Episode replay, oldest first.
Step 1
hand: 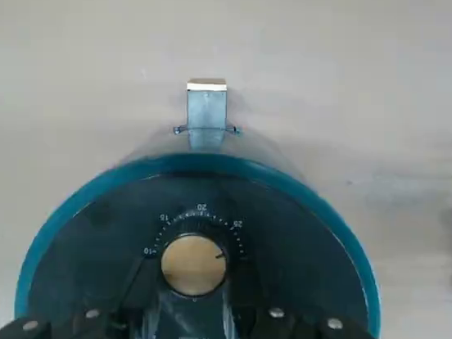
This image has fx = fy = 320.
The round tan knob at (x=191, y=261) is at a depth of 5.8 in.
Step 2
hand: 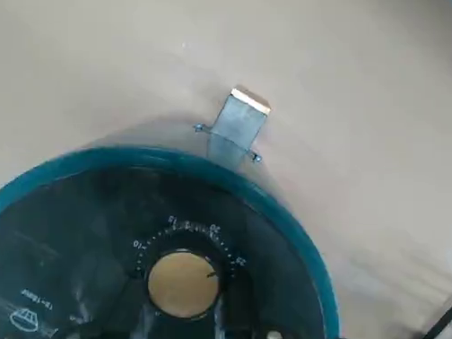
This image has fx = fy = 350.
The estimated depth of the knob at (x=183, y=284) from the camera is 5.7 in.
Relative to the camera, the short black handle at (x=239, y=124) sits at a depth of 11.1 in.
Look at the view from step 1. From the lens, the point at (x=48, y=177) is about 16.8 in away.
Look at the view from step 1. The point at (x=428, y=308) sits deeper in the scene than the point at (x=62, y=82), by 2.4 in.
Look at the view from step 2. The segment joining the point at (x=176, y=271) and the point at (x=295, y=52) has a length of 13.2 in.
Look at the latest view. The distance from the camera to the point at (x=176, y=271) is 5.7 in.
